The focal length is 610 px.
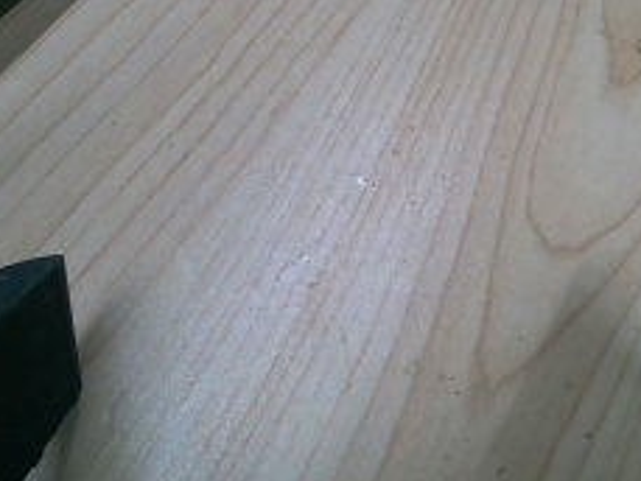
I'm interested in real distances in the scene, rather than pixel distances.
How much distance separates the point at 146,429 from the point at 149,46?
92 millimetres

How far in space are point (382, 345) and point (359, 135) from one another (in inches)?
1.92

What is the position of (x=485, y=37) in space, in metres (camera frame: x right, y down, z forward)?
(0.041, -0.051, 0.152)

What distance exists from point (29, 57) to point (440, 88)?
10.0cm

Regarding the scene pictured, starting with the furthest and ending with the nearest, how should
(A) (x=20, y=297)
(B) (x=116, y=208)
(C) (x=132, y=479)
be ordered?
(B) (x=116, y=208), (C) (x=132, y=479), (A) (x=20, y=297)

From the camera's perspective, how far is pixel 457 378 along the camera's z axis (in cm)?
11.4

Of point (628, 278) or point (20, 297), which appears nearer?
point (20, 297)

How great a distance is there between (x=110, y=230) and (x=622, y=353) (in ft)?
0.343

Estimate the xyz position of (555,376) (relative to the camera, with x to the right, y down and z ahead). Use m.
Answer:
(0.044, 0.025, 0.115)

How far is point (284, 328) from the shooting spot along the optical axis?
117 mm

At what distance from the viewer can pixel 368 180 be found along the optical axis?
0.436ft

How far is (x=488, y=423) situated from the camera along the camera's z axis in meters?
0.110

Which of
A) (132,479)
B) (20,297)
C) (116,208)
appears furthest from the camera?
(116,208)

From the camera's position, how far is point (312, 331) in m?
0.117

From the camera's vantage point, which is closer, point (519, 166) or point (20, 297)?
point (20, 297)

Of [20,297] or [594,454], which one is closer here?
[20,297]

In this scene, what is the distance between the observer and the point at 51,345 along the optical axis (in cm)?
8.2

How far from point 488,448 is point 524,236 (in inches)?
1.75

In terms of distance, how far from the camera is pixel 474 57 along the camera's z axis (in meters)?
0.149

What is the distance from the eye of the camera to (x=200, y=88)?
143 mm

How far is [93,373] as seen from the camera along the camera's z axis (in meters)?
0.112

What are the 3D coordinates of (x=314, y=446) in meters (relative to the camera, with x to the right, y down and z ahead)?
(-0.001, 0.037, 0.108)
